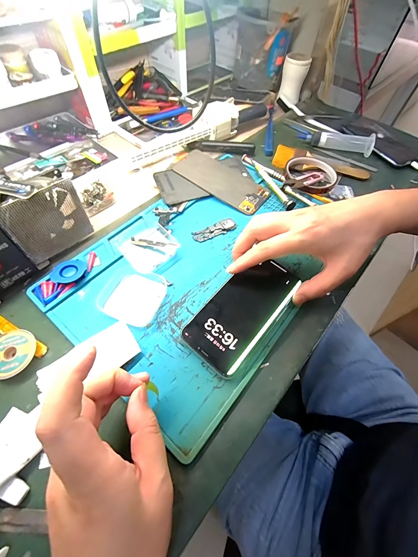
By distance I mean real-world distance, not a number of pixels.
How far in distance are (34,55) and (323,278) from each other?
486 mm

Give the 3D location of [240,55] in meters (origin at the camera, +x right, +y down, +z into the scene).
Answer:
(0.067, -0.482, 0.524)

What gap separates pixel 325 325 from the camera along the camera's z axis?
0.890 feet

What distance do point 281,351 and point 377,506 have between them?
213 mm

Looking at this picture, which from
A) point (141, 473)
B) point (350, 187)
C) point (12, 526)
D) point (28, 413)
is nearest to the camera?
point (141, 473)

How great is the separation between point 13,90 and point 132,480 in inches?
19.54

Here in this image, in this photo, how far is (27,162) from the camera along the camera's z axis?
393mm

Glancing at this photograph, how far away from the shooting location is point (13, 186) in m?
0.23

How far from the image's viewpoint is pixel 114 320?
25.9cm

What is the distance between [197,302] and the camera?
28.0 centimetres

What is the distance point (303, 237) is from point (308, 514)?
394 mm

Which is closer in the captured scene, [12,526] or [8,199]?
[12,526]

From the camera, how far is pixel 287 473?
38.8 centimetres

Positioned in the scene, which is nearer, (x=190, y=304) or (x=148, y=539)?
(x=148, y=539)

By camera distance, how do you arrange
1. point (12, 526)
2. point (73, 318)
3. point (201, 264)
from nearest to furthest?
point (12, 526) < point (73, 318) < point (201, 264)

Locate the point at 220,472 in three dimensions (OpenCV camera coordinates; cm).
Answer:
(0.9, 16.0, 20.1)

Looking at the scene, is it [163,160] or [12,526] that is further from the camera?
[163,160]

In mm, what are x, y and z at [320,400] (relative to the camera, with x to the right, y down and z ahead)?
(219, 240, 476)

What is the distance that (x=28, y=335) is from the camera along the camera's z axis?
243mm

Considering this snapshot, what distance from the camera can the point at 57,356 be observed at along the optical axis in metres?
0.24

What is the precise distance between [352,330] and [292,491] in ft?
1.08

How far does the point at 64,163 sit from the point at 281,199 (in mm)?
361

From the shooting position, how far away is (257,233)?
0.26 m
